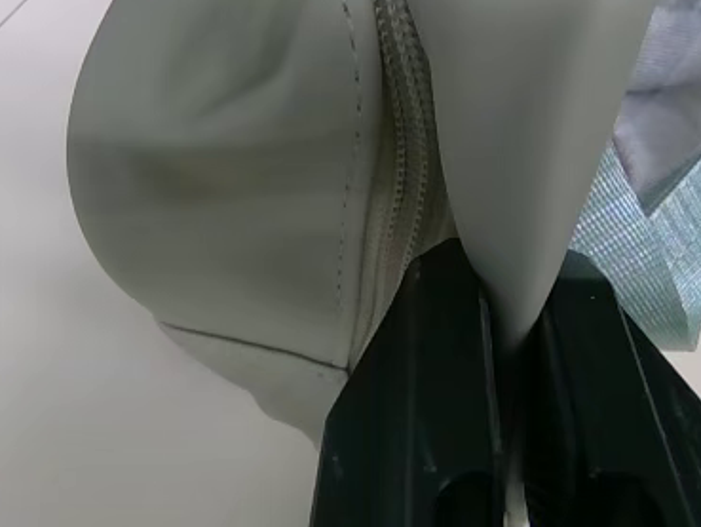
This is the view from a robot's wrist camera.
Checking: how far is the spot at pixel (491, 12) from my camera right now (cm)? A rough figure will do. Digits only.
7
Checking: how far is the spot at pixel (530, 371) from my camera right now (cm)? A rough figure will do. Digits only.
7
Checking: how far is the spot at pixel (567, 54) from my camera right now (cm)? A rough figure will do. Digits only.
7
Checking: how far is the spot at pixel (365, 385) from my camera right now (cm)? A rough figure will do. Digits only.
7
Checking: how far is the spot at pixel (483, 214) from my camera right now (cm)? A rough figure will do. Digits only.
8
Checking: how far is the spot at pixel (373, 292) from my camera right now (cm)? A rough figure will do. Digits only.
11
